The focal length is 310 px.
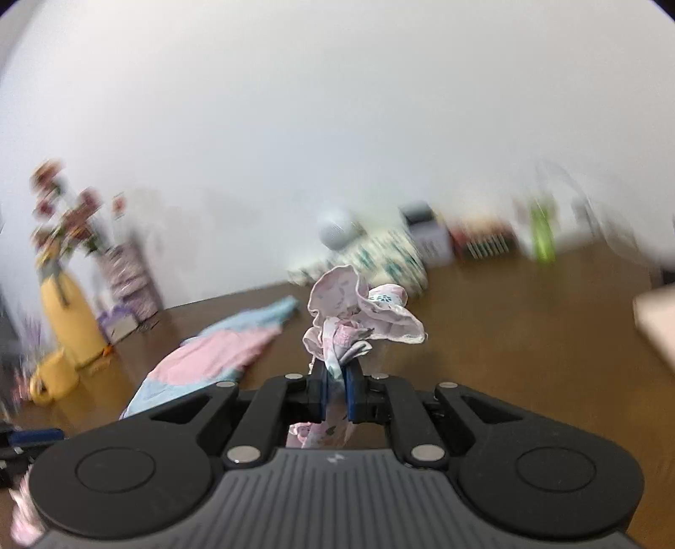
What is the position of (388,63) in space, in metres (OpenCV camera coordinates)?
(0.098, -0.432, 0.497)

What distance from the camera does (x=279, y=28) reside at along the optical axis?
1.654ft

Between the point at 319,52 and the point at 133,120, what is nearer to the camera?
the point at 319,52

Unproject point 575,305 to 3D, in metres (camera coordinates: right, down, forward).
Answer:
(0.289, 0.024, 0.303)

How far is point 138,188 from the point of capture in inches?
29.55

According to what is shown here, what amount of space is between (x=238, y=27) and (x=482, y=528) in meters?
0.834

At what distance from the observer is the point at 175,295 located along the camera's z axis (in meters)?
0.857

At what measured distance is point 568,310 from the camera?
0.301 metres

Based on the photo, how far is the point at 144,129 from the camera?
0.672 meters

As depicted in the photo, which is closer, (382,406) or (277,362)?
(382,406)

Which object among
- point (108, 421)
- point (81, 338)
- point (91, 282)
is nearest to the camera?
point (108, 421)

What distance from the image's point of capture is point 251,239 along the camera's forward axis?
721 millimetres

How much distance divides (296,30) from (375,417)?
719mm

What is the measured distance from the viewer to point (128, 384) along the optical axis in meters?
0.455

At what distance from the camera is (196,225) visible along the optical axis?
74.4 cm

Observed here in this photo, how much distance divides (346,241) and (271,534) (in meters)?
0.565

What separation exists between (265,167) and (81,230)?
55.5cm

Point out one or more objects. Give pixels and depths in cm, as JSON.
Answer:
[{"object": "floral garment", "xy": [359, 313], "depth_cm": 14.3}]
